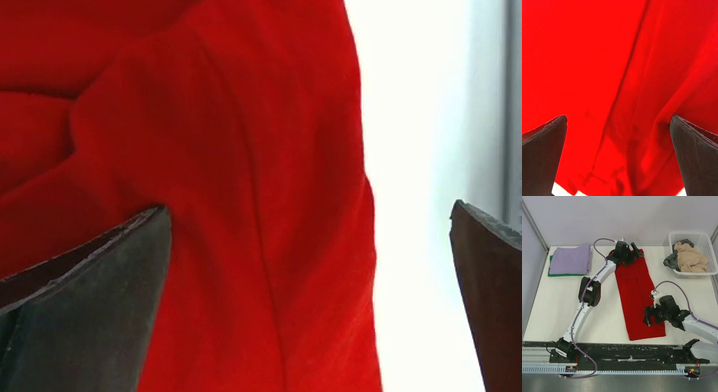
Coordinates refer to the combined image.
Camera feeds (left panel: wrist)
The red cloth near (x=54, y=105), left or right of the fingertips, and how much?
64 millimetres left, more or less.
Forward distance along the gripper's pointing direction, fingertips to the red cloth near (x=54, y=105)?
Looks like 7 millimetres.
